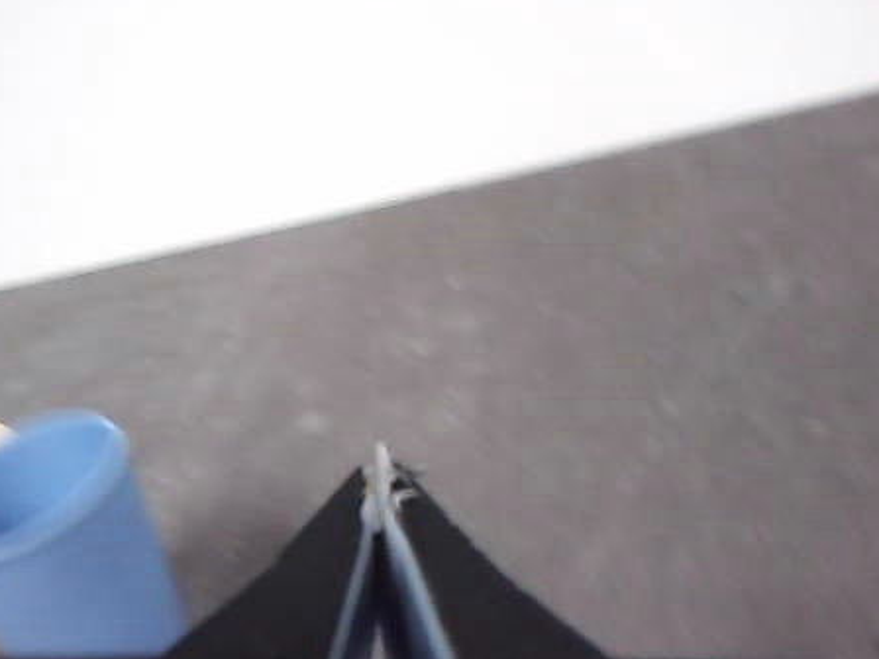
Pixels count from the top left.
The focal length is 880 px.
The camera sees the cup at a depth of thirty centimetres.
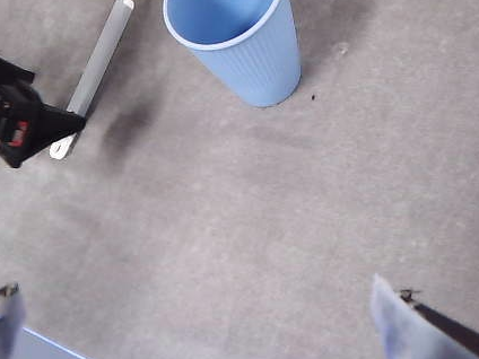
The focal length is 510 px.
The camera sees the blue ribbed cup at a depth of thirty-eight centimetres.
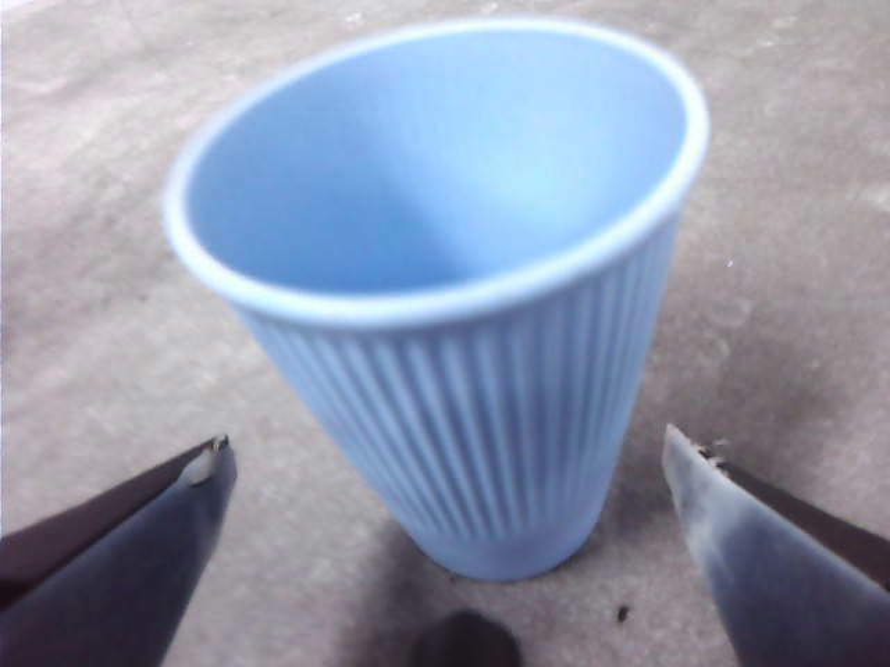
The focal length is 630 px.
The camera sees the cup at a depth of fourteen centimetres.
